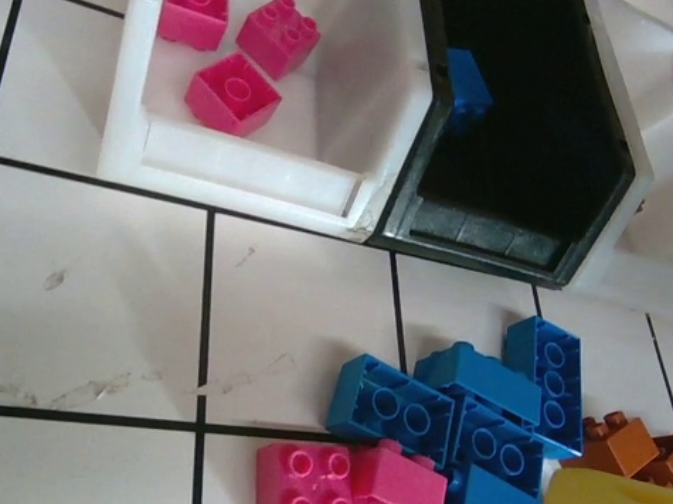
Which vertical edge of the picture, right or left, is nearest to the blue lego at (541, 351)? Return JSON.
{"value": "right"}
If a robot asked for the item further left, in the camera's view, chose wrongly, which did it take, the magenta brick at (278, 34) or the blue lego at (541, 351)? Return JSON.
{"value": "the blue lego"}
